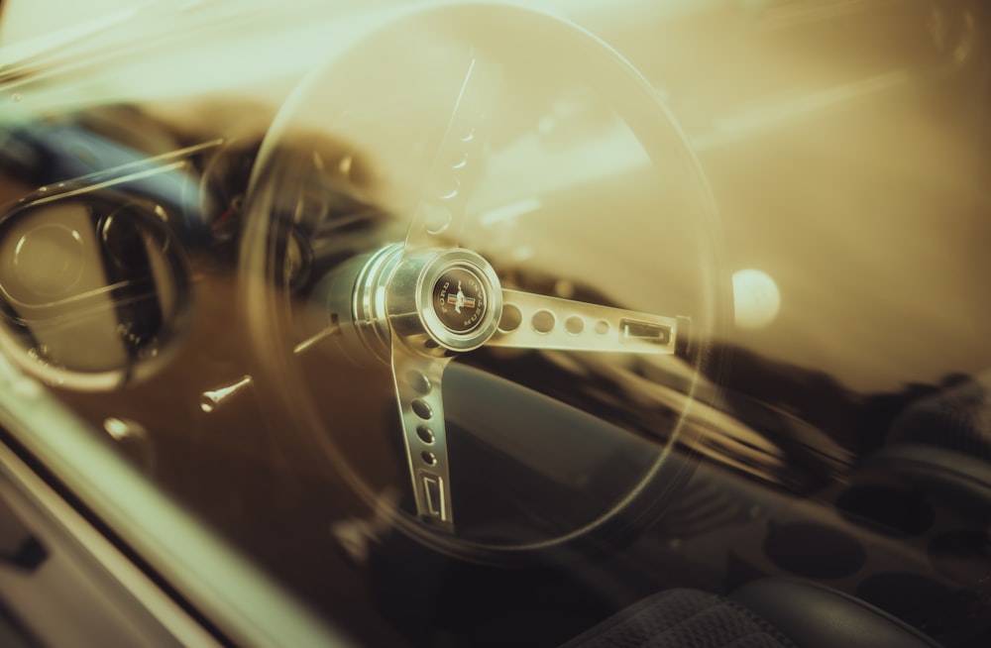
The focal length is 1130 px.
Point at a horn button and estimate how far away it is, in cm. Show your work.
Position in the image: (460, 299)
Edge pixels: (457, 266), (463, 333)
Size in pixels = sqrt((463 - 457)^2 + (333 - 266)^2) = 67 px
Physical size: about 5.2 cm
Depth = focal length * physical size / size in pixels = 1130 * 5.2 / 67 = 87.7 cm
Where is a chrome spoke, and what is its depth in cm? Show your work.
Position in the image: (585, 326)
Edge pixels: (501, 318), (688, 336)
Size in pixels = sqrt((688 - 501)^2 + (336 - 318)^2) = 188 px
Physical size: about 15.2 cm
Depth = focal length * physical size / size in pixels = 1130 * 15.2 / 188 = 91.4 cm
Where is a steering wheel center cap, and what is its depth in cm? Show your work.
Position in the image: (444, 300)
Edge pixels: (385, 299), (501, 302)
Size in pixels = sqrt((501 - 385)^2 + (302 - 299)^2) = 116 px
Physical size: about 8.8 cm
Depth = focal length * physical size / size in pixels = 1130 * 8.8 / 116 = 85.7 cm
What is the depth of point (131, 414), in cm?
107.3
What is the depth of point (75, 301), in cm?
94.0
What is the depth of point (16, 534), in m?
0.808
